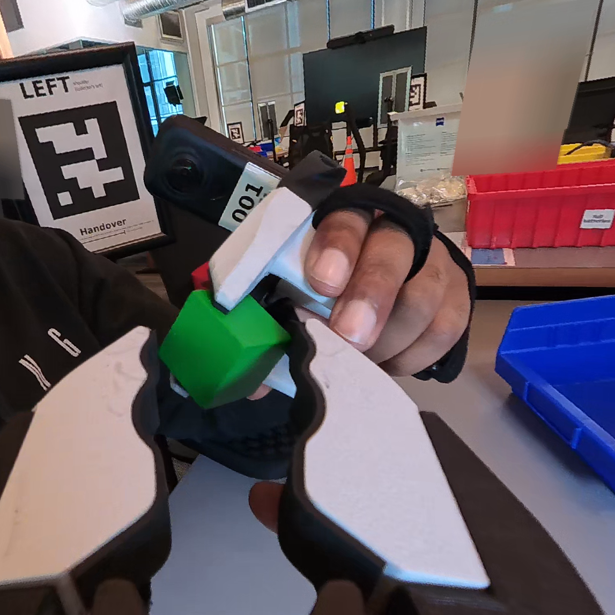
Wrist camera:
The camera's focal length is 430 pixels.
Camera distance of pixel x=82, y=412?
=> 0.083 m
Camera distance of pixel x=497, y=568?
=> 0.065 m
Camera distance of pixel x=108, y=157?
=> 0.696 m
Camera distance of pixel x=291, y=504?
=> 0.073 m
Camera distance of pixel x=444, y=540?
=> 0.067 m
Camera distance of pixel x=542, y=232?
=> 0.854 m
